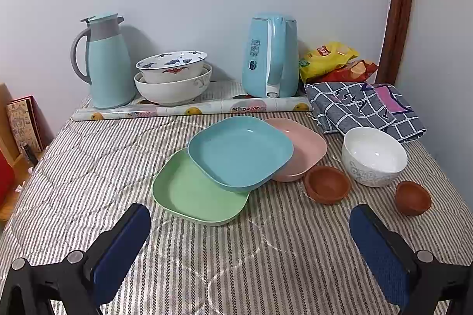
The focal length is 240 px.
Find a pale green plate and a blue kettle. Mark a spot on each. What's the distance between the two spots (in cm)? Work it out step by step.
Pale green plate: pixel (182, 189), depth ≈ 35.2 cm
Blue kettle: pixel (270, 72), depth ≈ 49.0 cm
Offset across the image ≈ 26.4 cm
Depth offset = 49.0 - 35.2 = 13.8 cm
Straight-line distance = √(offset across the image² + depth offset²) = √(26.4² + 13.8²) = 29.8 cm
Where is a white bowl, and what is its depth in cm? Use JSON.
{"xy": [374, 158], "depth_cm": 39.7}
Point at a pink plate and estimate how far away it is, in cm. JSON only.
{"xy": [309, 145], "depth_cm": 43.8}
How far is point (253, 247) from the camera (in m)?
0.286
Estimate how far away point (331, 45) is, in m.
0.612
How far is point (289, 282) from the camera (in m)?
0.247
